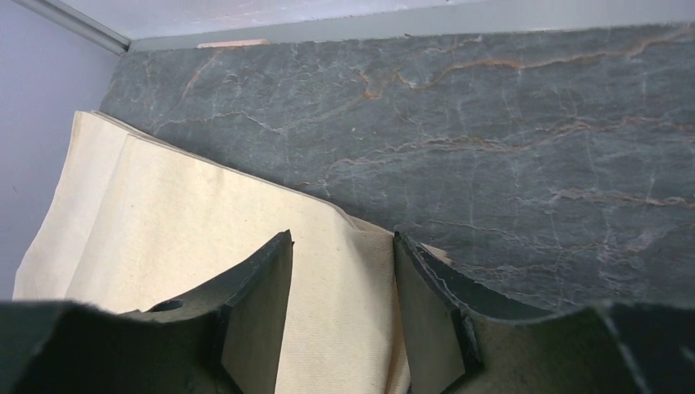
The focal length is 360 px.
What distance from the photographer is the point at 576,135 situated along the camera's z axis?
0.477 ft

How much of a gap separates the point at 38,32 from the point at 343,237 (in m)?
0.651

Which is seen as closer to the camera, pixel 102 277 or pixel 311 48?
pixel 311 48

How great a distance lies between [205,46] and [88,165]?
10.19 inches

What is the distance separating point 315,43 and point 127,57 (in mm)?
424

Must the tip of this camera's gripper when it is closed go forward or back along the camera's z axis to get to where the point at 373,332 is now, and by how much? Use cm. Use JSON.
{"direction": "forward", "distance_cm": 2.0}

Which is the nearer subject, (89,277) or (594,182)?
(594,182)

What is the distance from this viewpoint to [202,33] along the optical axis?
16.17 inches

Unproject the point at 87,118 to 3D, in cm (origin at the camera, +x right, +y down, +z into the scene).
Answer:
(-37.1, -11.4, 50.4)

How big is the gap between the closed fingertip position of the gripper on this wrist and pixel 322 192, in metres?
0.077

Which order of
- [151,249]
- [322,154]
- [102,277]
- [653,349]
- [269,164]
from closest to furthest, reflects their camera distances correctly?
[653,349] → [322,154] → [269,164] → [151,249] → [102,277]

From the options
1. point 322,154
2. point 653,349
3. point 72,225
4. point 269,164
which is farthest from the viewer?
point 72,225

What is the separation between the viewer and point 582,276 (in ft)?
0.433

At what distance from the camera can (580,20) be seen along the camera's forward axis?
156mm

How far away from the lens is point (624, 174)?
132 millimetres

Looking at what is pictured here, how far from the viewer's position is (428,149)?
0.185 meters

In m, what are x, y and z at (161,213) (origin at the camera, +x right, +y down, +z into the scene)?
(-0.149, 0.013, 0.285)

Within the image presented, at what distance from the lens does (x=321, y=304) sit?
192mm

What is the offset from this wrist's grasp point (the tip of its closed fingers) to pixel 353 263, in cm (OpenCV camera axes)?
(0.6, 1.7, 3.5)

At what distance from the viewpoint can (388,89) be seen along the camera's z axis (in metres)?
0.211

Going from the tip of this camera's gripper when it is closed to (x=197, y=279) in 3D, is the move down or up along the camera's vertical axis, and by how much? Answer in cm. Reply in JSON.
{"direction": "down", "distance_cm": 4.5}

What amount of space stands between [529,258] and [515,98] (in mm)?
74

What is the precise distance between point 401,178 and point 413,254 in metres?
0.084

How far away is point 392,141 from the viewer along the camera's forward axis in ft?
0.656

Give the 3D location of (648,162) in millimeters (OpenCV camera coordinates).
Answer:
(111, -13, 129)

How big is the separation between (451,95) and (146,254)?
0.850 ft

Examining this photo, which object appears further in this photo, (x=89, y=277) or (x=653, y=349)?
(x=89, y=277)
